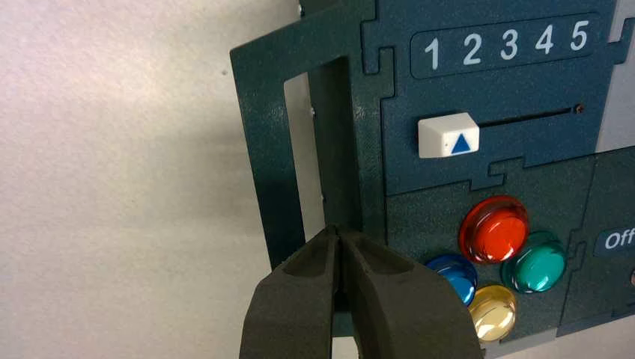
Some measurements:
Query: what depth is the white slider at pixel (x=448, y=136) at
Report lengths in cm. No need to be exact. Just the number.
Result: 11
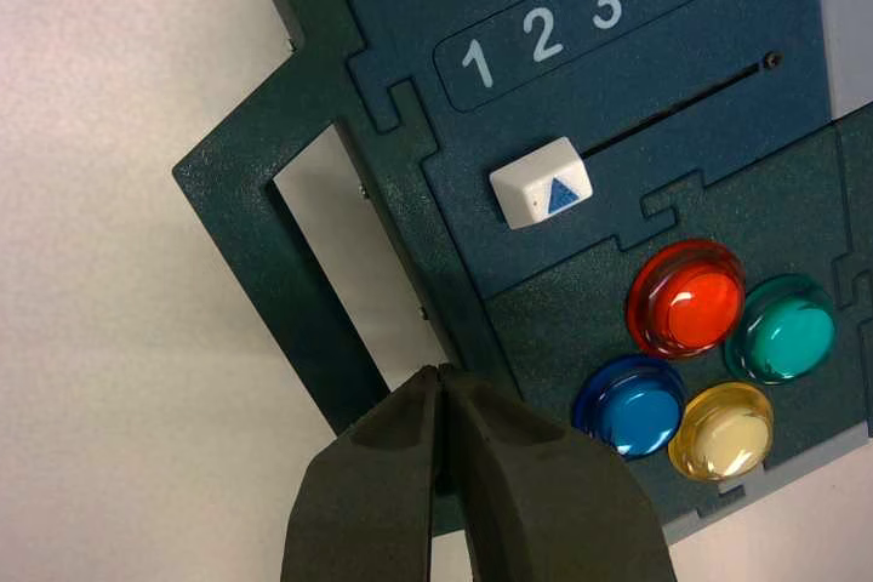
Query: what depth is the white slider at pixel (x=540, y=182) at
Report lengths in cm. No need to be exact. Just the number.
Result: 11
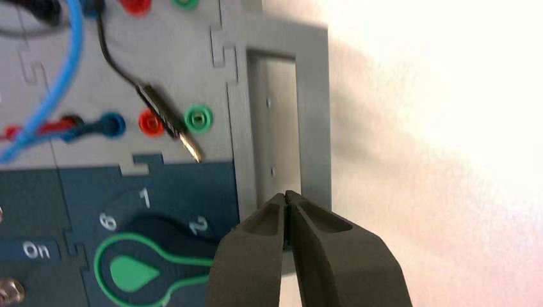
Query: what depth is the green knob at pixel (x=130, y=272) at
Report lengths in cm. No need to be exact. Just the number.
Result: 13
